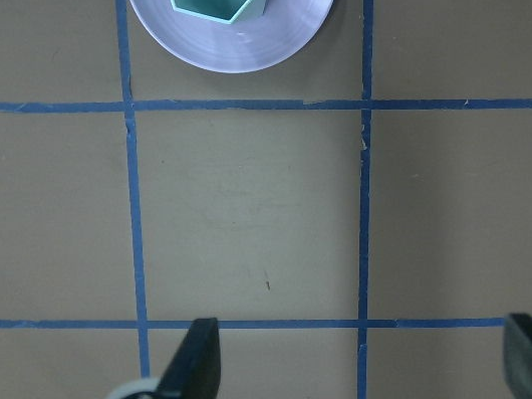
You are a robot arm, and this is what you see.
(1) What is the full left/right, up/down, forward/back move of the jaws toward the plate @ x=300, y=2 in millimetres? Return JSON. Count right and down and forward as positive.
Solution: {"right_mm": -36, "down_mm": -176, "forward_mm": 317}
